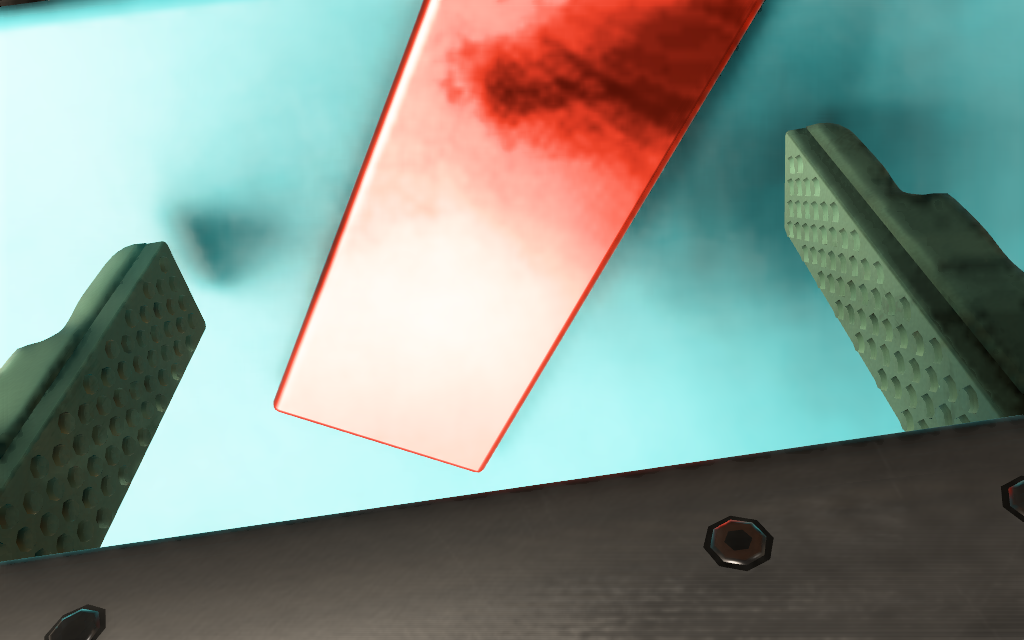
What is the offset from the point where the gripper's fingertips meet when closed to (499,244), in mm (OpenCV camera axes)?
(4, 1, 5)

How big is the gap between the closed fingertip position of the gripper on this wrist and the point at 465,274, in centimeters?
1.1

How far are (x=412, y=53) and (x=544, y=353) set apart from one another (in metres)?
0.066

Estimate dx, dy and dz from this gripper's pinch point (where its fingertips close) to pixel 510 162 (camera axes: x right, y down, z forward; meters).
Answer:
(0.006, -0.012, -0.005)

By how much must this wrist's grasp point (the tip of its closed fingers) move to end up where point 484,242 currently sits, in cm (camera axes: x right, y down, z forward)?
(0.1, 0.1, 0.4)

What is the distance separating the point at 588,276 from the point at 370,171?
4.6cm

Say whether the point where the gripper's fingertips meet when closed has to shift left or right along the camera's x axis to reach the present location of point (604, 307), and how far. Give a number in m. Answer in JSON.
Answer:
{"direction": "right", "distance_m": 0.026}

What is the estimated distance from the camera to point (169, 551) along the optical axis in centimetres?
6.9

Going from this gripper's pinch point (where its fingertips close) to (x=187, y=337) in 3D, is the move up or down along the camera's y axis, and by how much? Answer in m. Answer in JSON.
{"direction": "down", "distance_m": 0.019}

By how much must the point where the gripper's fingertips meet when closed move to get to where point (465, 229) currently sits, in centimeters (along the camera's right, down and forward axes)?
(-0.2, -0.1, 0.3)

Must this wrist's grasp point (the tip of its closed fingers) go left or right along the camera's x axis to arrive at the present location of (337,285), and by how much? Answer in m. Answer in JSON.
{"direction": "left", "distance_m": 0.027}

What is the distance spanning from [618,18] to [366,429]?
0.101 m

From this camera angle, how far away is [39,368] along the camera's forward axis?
120 mm

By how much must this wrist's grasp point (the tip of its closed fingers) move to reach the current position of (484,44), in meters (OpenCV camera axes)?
(0.002, -0.029, -0.017)

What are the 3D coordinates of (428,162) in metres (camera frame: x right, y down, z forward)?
(-0.015, -0.028, 0.147)

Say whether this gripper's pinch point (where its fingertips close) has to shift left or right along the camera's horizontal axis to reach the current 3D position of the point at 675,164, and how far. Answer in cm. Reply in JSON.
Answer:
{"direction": "right", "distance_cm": 3.7}

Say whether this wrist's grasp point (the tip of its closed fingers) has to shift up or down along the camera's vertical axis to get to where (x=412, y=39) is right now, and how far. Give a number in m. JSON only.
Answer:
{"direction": "up", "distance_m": 0.030}

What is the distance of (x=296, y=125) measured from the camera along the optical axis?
15.1 cm

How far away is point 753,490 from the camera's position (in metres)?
0.063

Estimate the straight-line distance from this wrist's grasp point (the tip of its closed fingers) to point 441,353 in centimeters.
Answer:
3.1
